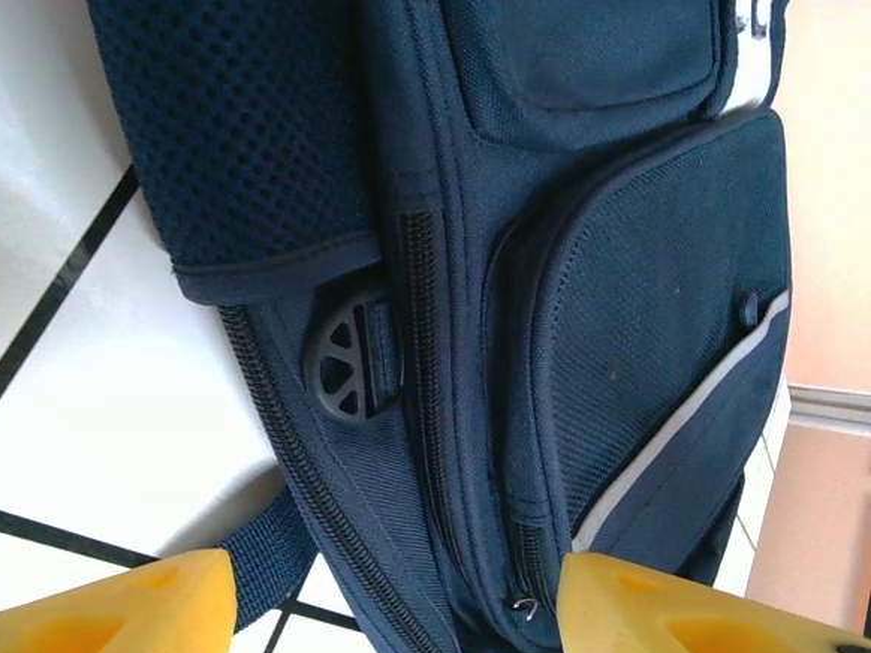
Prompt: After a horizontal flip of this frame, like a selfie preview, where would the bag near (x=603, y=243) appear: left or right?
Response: Left

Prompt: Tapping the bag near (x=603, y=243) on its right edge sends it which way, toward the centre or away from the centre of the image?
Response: Toward the centre

